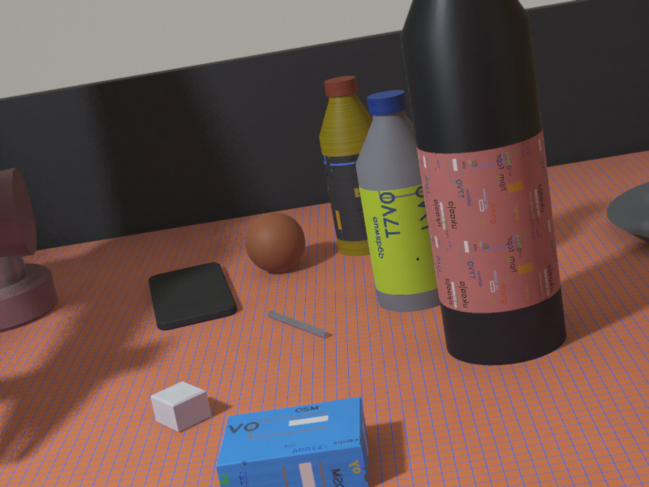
> If I'm looking through this camera, how far away is the phone located at x=191, y=296? Answer in millimetres. Don't use digits.
One thousand fifty-one millimetres.
> Which one's nearer, the surface at x=178, y=109 or the bottle located at x=341, y=160?
The bottle located at x=341, y=160.
> Work out whether the surface at x=190, y=439 or the surface at x=176, y=337 is the more distant one.
The surface at x=176, y=337.
> What's nearer the camera in this picture, the surface at x=547, y=145 or the ball located at x=275, y=242?
The ball located at x=275, y=242.
